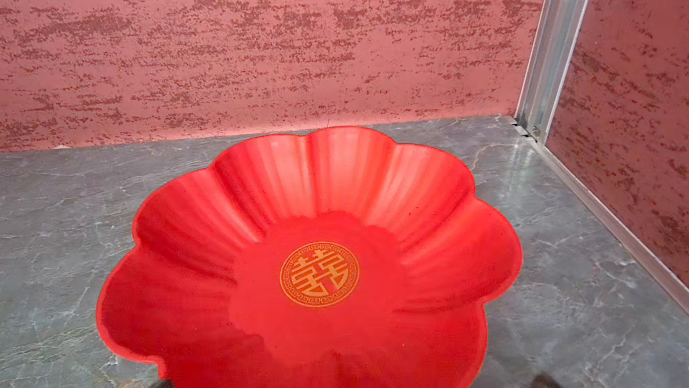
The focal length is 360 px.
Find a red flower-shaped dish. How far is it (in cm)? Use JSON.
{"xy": [304, 282], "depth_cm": 26.3}
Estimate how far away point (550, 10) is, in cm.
41.4
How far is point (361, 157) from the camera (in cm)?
32.6
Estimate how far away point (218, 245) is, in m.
0.279
